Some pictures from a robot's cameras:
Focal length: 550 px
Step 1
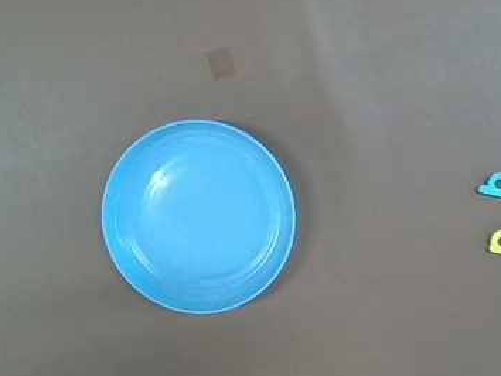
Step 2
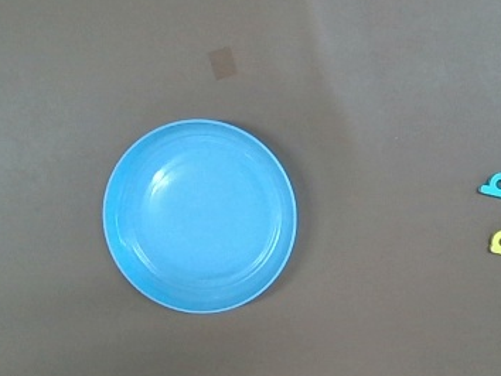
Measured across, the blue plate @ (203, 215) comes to 199mm.
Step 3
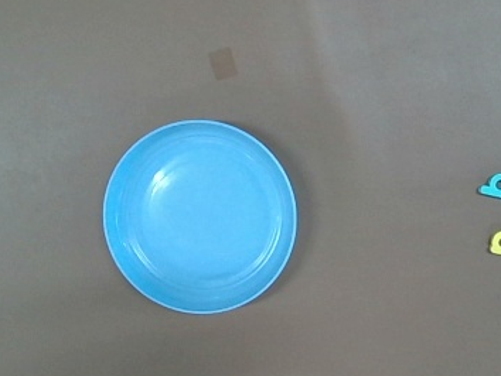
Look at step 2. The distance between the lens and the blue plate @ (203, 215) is 574mm.
